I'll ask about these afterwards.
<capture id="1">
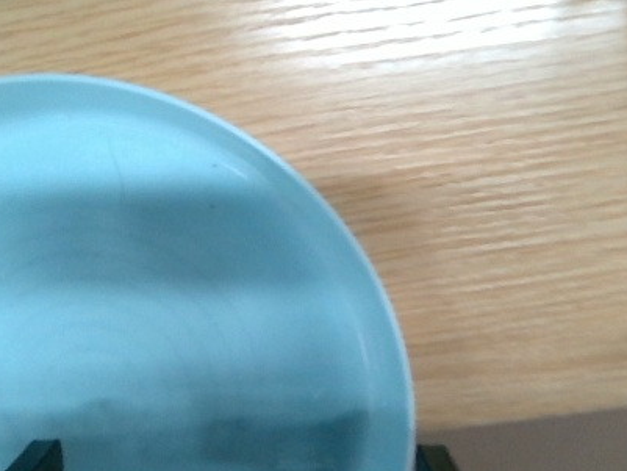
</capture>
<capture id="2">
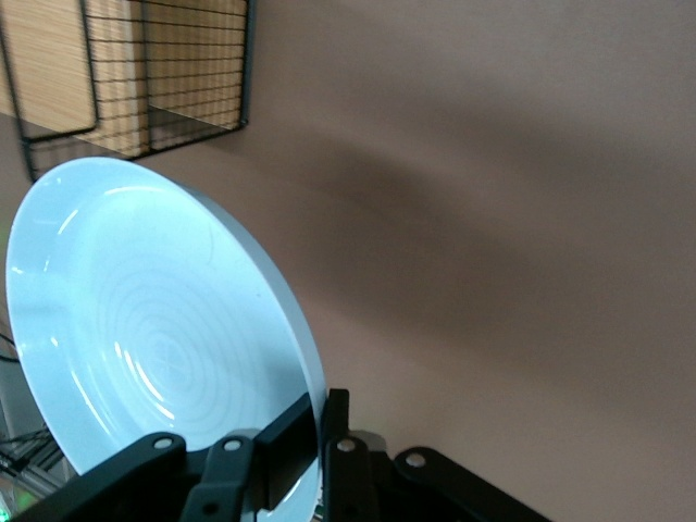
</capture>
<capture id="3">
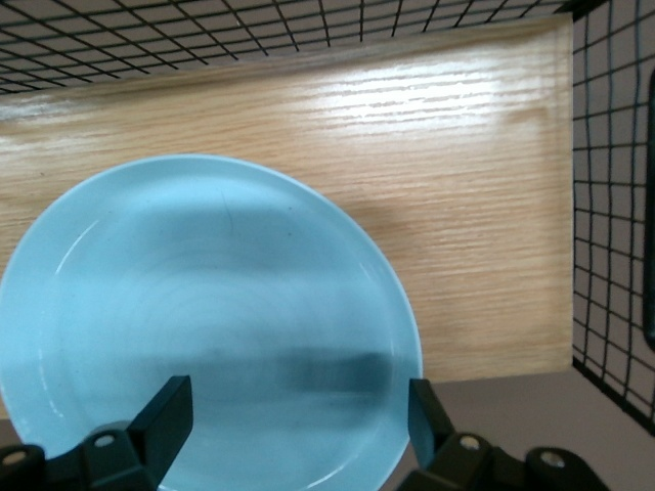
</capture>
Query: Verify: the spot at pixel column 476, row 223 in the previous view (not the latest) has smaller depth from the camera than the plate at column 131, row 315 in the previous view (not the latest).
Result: No.
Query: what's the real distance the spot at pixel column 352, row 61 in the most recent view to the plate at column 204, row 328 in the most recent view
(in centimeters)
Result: About 13 cm apart.
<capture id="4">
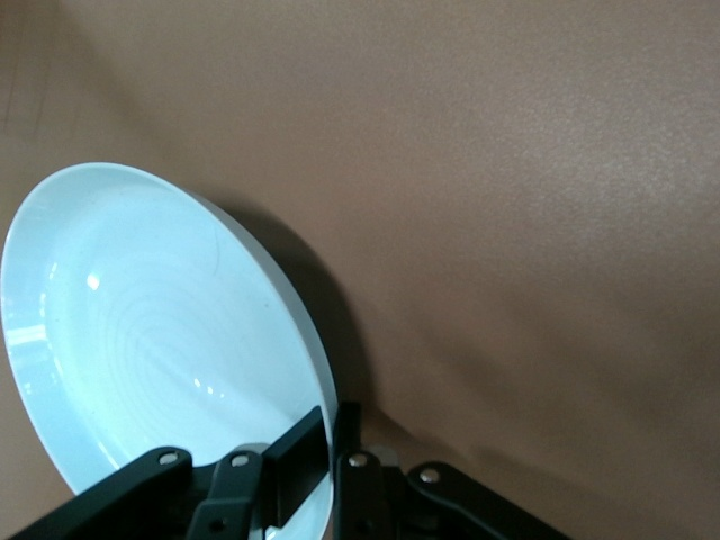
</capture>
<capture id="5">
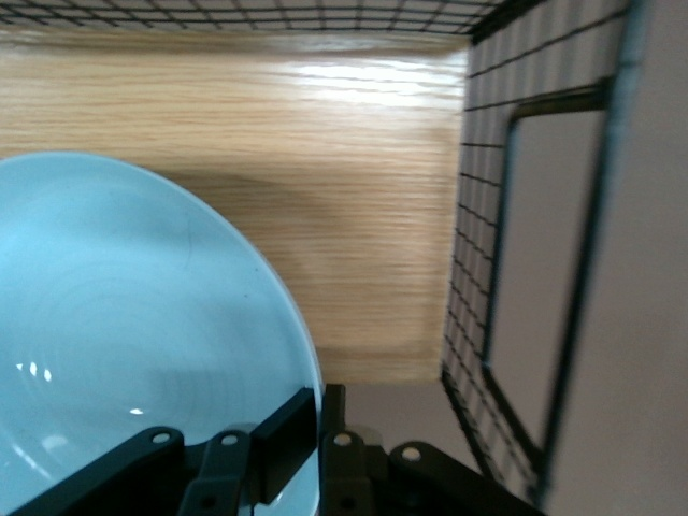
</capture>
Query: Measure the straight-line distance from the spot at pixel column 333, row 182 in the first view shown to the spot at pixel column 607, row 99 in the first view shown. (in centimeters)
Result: That's roughly 8 cm.
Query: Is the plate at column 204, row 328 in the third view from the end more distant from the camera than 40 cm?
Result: No.
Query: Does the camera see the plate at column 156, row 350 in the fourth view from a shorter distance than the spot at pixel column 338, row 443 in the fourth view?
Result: No.
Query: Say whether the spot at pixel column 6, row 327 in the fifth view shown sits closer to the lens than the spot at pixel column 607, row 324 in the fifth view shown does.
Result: Yes.
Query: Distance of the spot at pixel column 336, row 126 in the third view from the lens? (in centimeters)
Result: Maybe 17 cm.
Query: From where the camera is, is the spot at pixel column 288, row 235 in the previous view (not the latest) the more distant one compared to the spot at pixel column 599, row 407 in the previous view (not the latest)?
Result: Yes.
